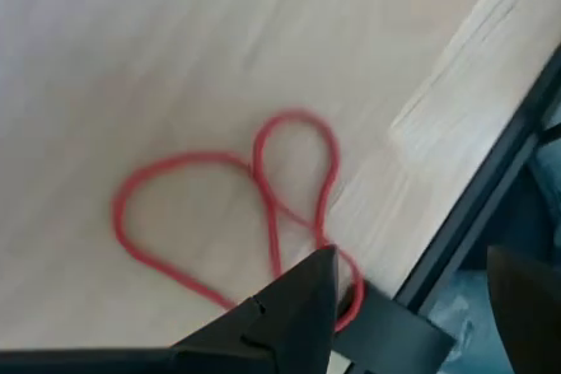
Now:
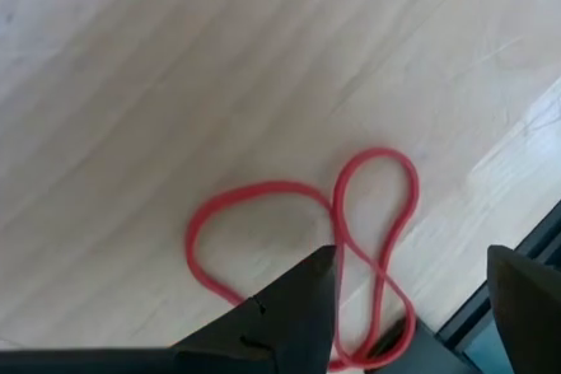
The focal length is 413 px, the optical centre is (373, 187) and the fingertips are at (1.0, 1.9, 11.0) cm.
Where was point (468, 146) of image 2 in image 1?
[382, 104]
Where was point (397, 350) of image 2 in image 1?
[350, 313]
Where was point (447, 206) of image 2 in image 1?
[374, 163]
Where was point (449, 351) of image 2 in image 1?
[411, 315]
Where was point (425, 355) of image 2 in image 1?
[386, 321]
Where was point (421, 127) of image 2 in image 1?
[329, 89]
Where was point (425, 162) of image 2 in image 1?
[341, 121]
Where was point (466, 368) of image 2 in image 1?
[431, 331]
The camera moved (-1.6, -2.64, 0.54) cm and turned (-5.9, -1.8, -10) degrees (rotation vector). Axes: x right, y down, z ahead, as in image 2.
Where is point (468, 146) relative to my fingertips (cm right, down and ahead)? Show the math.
Match in image 1: (382, 104)
Lens distortion: small
With the camera's turn undone = (382, 104) rotated by (5.9, 1.8, 10) degrees = (414, 63)
Shift in y = 63 - 146 = -83 px
Pixels from centre = 63 - 187 = -124 px
Depth = (focal length × move down - pixels from centre × move ahead) / shift = (413 × (-2.64) - (-124) × 0.54) / (-83) = (-1090.32 - (-66.96)) / (-83) = -1023.36 / (-83) = 12.3 cm
Right of the camera = (x - centre x) × depth / focal length = (468 - 373) × 12.3 / 413 = 2.8 cm
Down from the camera = (y - centre y) × depth / focal length = (146 - 187) × 12.3 / 413 = -1.2 cm
Offset = (right, down, depth) - fingertips = (2.8, -1.2, 12.3) - (1.0, 1.9, 11.0) = (1.8, -3.1, 1.3) cm
Is that point where the fingertips would close? no
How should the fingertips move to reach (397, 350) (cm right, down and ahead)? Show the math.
Match in image 1: (350, 313)
Lens distortion: small
With the camera's turn undone = (350, 313) rotated by (5.9, 1.8, 10) degrees = (346, 263)
Shift in y = 263 - 350 = -87 px
Pixels from centre = 263 - 187 = 76 px
Depth = (focal length × move down - pixels from centre × move ahead) / shift = (413 × (-2.64) - 76 × 0.54) / (-87) = (-1090.32 - 41.04) / (-87) = -1131.36 / (-87) = 13.0 cm
Right of the camera = (x - centre x) × depth / focal length = (397 - 373) × 13.0 / 413 = 0.8 cm
Down from the camera = (y - centre y) × depth / focal length = (350 - 187) × 13.0 / 413 = 5.1 cm
Offset = (right, down, depth) - fingertips = (0.8, 5.1, 13.0) - (1.0, 1.9, 11.0) = (-0.2, 3.2, 2.0) cm
Is that point where the fingertips would close? no
